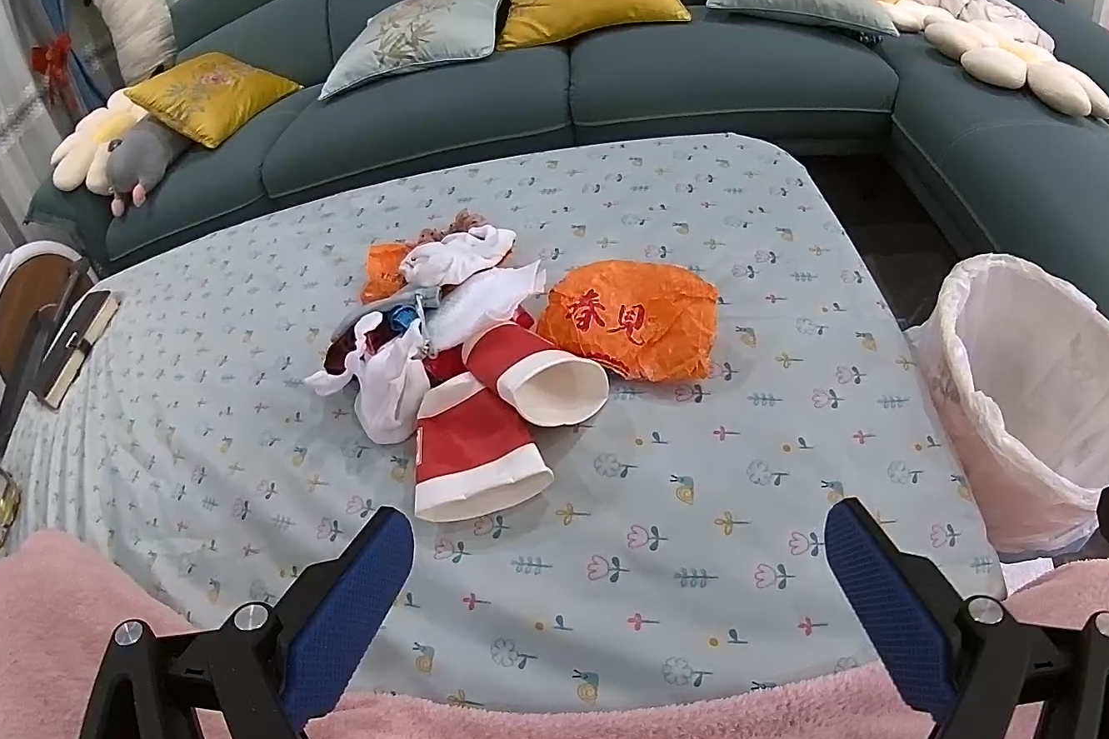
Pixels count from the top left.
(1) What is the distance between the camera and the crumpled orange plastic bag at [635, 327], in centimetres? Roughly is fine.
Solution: 38 centimetres
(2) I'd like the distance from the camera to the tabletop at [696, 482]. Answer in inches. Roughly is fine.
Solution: 12 inches
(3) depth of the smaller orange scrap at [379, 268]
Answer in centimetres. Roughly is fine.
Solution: 44 centimetres
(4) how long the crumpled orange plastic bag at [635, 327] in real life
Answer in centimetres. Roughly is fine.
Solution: 13 centimetres
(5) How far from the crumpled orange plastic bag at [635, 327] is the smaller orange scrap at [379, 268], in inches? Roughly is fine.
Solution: 10 inches
